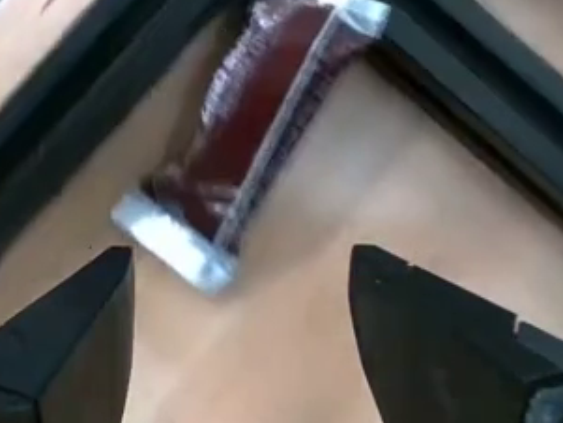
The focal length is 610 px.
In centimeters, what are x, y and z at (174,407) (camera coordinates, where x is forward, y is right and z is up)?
(15.0, -2.7, -4.8)

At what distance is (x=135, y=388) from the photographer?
14.8cm

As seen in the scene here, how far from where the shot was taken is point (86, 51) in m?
0.13

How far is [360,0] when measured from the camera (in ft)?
0.44

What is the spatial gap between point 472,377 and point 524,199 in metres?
0.10

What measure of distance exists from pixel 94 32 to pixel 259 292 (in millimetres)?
73

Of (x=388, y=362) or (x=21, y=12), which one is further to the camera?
(x=21, y=12)

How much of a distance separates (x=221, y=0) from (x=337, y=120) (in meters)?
0.04

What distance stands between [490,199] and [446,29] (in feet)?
0.15

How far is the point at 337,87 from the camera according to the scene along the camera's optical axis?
0.15 metres

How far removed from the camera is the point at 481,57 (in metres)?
0.14

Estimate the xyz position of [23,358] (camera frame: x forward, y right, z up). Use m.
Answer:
(0.063, -0.028, -0.016)

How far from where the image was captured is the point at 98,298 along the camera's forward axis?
80mm

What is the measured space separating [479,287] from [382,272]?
7.3 centimetres

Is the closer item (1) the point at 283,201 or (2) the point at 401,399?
(2) the point at 401,399

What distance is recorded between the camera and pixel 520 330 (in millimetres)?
78

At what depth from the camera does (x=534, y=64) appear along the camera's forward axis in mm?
142

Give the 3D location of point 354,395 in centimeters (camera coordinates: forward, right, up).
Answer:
(15.7, 1.7, -4.5)

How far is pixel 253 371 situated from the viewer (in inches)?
6.03

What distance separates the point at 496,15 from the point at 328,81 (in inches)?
1.88

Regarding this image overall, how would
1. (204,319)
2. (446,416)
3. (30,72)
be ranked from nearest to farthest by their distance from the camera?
(446,416), (30,72), (204,319)

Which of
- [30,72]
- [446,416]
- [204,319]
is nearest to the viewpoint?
[446,416]

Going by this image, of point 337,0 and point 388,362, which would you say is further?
point 337,0
